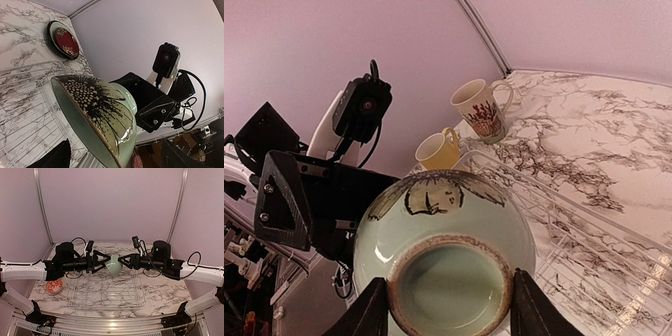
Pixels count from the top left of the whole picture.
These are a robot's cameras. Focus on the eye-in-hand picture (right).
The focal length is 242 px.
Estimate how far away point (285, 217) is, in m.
0.14
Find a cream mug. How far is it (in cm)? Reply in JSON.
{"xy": [482, 109], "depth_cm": 50.5}
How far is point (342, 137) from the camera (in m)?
0.19
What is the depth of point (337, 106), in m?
0.18
